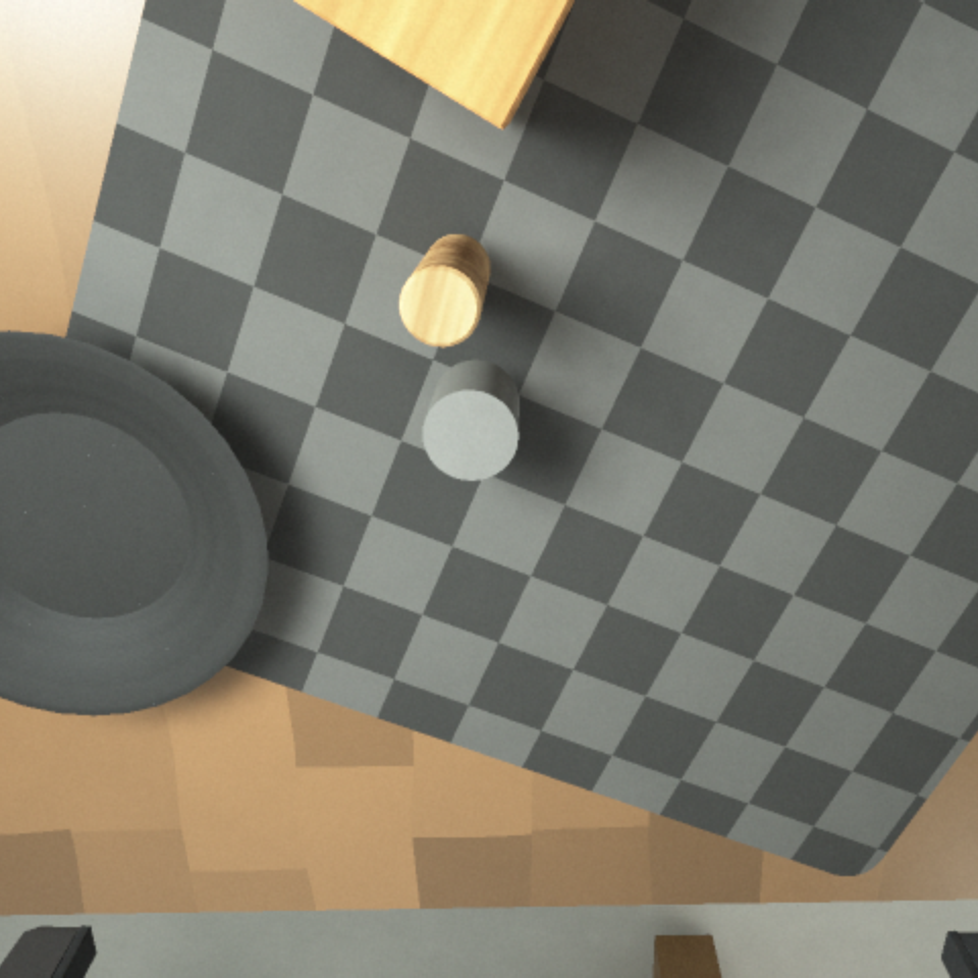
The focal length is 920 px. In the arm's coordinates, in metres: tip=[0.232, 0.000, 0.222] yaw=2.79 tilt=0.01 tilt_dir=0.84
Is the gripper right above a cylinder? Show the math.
Cylinder: at (473, 420)
Spot straight below the gripper: (526, 419)
Error right in the image ≈ -0.016 m
Error up in the image ≈ 0.011 m
Image right, in the arm's axes = (cos(yaw), sin(yaw)) = (cos(2.79), sin(2.79)) = (-0.939, 0.344)
Image up, in the arm's axes = (-sin(yaw), cos(yaw)) = (-0.344, -0.939)
Move = error right × image right + error up × image up = -0.016 × (-0.939, 0.344) + 0.011 × (-0.344, -0.939) = (0.011, -0.016) m
New position = tip + move = (0.232, 0.000) + (0.011, -0.016) = (0.243, -0.016) m
Distance to move = √(0.011² + (-0.016)²) = 0.019 m
Lined up (within 0.02 m)? 0.019 < 0.02, so yes
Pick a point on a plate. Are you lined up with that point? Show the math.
Plate: at (51, 522)
Spot straight below the gripper: (526, 419)
Error right in the image ≈ -0.165 m
Error up in the image ≈ -0.038 m
Image right, in the arm's axes = (cos(yaw), sin(yaw)) = (cos(2.79), sin(2.79)) = (-0.939, 0.344)
Image up, in the arm's axes = (-sin(yaw), cos(yaw)) = (-0.344, -0.939)
Move = error right × image right + error up × image up = -0.165 × (-0.939, 0.344) + (-0.038) × (-0.344, -0.939) = (0.168, -0.021) m
New position = tip + move = (0.232, 0.000) + (0.168, -0.021) = (0.400, -0.021) m
Distance to move = √(0.168² + (-0.021)²) = 0.169 m
Lined up (within 0.02 m)? 0.169 ≥ 0.02, so no
